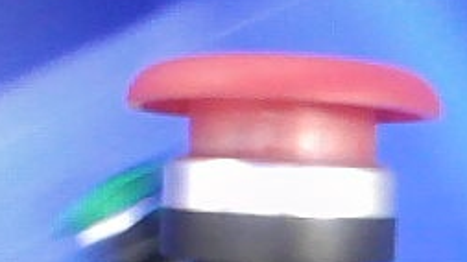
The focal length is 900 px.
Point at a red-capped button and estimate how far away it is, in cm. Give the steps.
Pixel: (264, 107)
Endpoints: (128, 98), (432, 117)
Span in the image = √((432 - 128)² + (117 - 98)²) = 305 px
Actual span ≈ 3.7 cm
Distance from the camera = focal length · actual span / span in the image = 900 · 3.7 / 305 = 10.9 cm
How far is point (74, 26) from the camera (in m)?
0.376
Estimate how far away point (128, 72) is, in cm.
37.4
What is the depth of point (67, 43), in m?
0.374
